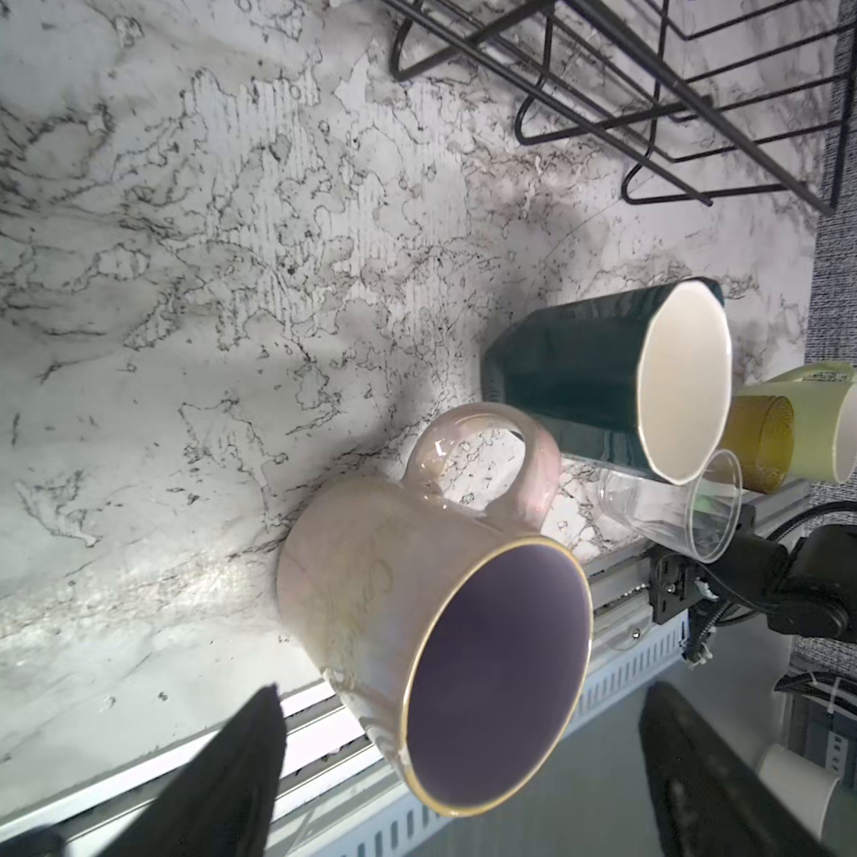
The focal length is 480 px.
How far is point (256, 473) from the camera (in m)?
0.21
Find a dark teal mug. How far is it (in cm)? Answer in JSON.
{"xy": [613, 367], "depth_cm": 19.9}
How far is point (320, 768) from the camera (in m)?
0.25
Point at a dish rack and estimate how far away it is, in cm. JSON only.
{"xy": [590, 58], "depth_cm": 31.0}
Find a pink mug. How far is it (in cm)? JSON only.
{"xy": [437, 608], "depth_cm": 13.6}
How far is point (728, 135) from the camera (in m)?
0.21
